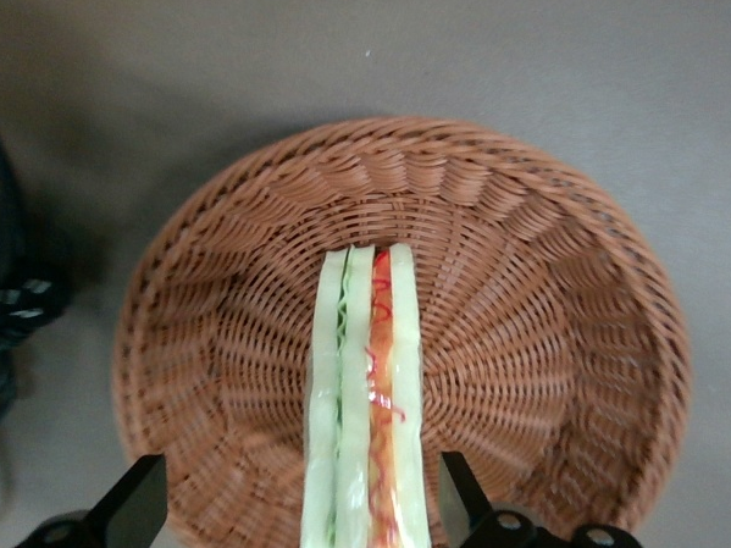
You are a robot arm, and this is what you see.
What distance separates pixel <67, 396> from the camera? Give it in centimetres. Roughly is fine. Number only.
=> 30
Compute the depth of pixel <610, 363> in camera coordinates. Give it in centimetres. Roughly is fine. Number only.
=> 25
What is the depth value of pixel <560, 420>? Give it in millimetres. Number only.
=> 278
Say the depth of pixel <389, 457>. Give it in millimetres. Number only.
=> 191
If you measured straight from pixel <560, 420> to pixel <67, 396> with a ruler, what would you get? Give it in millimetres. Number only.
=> 307
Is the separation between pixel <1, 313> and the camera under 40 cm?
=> Yes
